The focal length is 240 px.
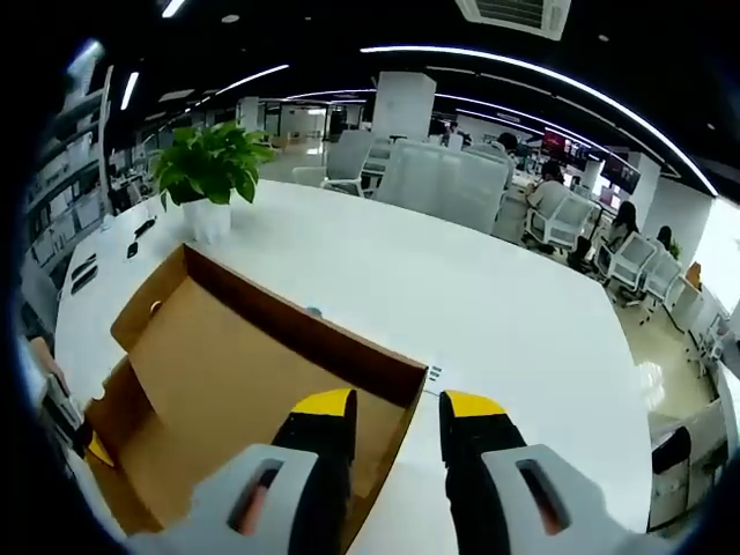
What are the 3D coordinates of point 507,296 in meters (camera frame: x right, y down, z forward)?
(0.255, 0.033, 0.489)

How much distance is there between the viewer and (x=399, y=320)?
0.394 metres

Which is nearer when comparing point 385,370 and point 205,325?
point 385,370

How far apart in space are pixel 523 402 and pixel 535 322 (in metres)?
0.204

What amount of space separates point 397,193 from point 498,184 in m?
0.382

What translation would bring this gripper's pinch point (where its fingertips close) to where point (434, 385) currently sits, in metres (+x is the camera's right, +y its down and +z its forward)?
(0.047, 0.084, 0.173)

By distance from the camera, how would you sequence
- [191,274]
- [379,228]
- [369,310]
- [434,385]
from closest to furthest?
[191,274] → [434,385] → [369,310] → [379,228]

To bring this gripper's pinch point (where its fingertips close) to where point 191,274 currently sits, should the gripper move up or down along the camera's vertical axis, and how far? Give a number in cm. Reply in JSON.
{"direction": "up", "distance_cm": 6.3}

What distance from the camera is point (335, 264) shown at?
0.504 metres

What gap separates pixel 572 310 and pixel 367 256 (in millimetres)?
525

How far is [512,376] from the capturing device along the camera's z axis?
31.8cm

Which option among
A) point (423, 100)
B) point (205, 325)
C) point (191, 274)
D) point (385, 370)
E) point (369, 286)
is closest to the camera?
point (385, 370)

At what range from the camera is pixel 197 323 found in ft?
0.600

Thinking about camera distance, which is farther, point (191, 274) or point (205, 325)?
point (191, 274)

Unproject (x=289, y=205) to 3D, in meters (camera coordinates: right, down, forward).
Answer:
(-0.353, -0.267, 0.775)

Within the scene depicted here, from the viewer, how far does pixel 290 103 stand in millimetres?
4213

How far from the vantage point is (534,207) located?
81.48 inches

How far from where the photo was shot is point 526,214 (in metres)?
2.281

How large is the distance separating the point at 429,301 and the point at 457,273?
13.2cm

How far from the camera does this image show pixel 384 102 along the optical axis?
14.036ft

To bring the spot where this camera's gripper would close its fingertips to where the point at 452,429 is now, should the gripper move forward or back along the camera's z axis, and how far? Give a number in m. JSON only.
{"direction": "back", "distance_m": 0.051}

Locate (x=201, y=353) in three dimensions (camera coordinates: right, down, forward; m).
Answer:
(-0.170, 0.065, 0.164)

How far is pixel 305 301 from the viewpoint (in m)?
0.401

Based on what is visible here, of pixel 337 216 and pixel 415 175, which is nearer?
pixel 337 216

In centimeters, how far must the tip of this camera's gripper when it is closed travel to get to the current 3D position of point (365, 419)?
5.2

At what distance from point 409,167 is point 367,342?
0.839 m

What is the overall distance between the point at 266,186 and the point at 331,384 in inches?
43.02
